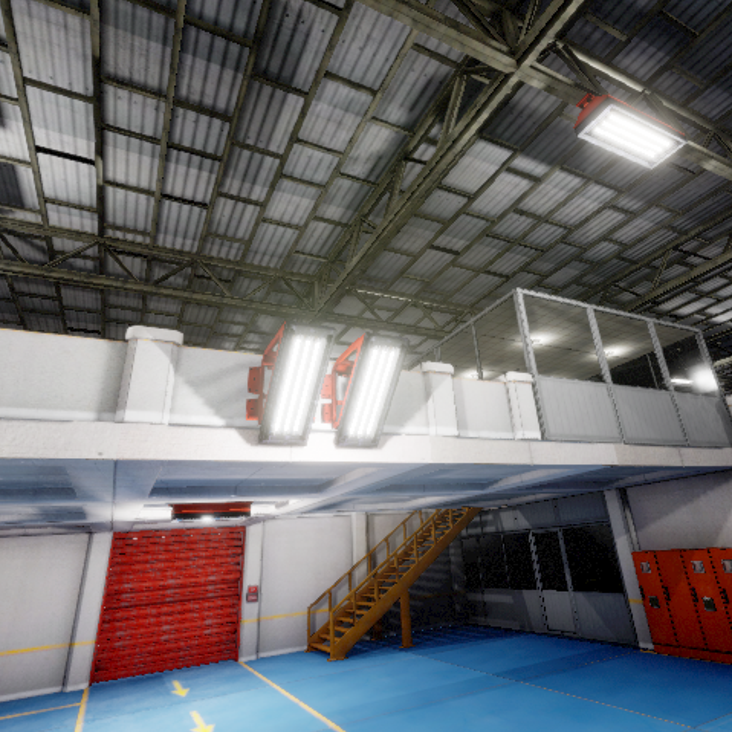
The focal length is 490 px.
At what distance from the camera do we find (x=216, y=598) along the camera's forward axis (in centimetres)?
1635

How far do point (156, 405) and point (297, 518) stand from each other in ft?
42.7

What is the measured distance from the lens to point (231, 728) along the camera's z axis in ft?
31.7

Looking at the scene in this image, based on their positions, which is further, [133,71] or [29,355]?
[133,71]

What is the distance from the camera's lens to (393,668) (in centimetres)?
1301

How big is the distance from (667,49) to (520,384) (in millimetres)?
5644

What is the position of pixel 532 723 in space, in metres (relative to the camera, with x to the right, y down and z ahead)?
(2.72, 5.72, 8.21)

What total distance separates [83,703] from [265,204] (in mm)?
12235

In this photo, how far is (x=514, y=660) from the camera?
41.0 feet

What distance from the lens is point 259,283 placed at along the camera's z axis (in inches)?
502

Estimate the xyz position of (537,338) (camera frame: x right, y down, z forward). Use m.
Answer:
(4.21, -0.69, 11.60)

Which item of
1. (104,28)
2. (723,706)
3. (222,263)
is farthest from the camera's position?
(222,263)

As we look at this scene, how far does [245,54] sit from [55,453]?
5.63m

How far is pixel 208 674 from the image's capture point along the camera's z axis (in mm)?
14512

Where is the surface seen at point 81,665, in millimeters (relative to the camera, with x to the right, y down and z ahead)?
(-7433, 7844, 14423)

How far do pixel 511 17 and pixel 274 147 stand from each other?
170 inches

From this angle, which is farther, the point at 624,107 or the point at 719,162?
the point at 719,162

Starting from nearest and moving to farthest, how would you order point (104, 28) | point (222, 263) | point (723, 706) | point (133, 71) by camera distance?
point (104, 28)
point (133, 71)
point (723, 706)
point (222, 263)

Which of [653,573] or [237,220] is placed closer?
[237,220]

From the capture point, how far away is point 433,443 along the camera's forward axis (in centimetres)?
733

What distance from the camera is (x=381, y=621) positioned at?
58.0ft

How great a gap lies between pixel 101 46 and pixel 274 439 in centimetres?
581

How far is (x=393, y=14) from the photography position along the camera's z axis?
16.5 ft
